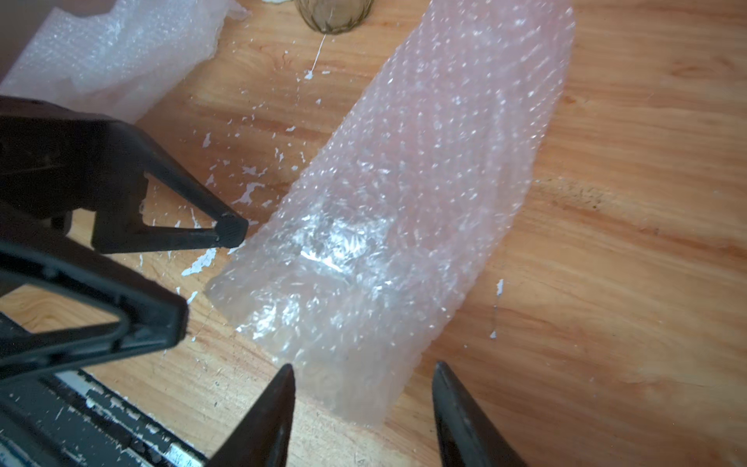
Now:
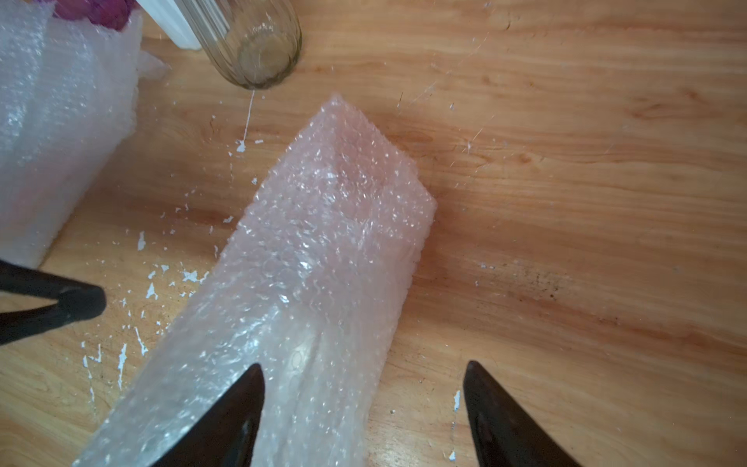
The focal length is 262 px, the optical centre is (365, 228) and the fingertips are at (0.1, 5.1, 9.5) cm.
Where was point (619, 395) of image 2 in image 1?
[661, 293]
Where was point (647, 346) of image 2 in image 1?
[687, 253]
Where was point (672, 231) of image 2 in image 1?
[709, 163]
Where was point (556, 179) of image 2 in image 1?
[599, 117]
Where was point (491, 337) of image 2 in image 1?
[536, 236]
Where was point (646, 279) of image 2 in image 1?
[685, 199]
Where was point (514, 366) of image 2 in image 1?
[557, 262]
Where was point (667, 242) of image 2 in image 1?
[705, 171]
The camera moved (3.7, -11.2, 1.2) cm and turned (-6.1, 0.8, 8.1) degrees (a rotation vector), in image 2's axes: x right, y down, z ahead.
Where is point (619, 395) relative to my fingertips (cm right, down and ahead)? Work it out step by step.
Match in image 1: (661, 293)
Lens distortion: small
Corrected for the turn = (661, 293) rotated by (6.1, -0.8, -8.1) degrees = (653, 223)
Parallax in y = 223 - 395 = -172 px
Pixels from centre = 223 - 228 = -5 px
Depth = (focal length * move down - pixels from centre * move ahead) / parallax = (262 * (-11.2) - (-5) * 1.2) / (-172) = (-2934.4 - (-6)) / (-172) = -2928.4 / (-172) = 17.0 cm
Right of the camera: about 16.5 cm
Down from the camera: about 10.2 cm
Offset = (right, down, depth) - fingertips = (16.5, 10.2, 17.0) - (0.1, 5.1, 9.5) = (16.4, 5.1, 7.5) cm
Between the fingers? no
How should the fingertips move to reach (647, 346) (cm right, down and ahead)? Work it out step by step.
Match in image 1: (687, 253)
Lens distortion: small
Corrected for the turn = (687, 253) rotated by (6.1, -0.8, -8.1) degrees = (678, 180)
Parallax in y = 180 - 346 = -166 px
Pixels from centre = 180 - 228 = -48 px
Depth = (focal length * move down - pixels from centre * move ahead) / parallax = (262 * (-11.2) - (-48) * 1.2) / (-166) = (-2934.4 - (-57.6)) / (-166) = -2876.8 / (-166) = 17.3 cm
Right of the camera: about 18.7 cm
Down from the camera: about 7.3 cm
Offset = (right, down, depth) - fingertips = (18.7, 7.3, 17.3) - (0.1, 5.1, 9.5) = (18.6, 2.2, 7.8) cm
Between the fingers? no
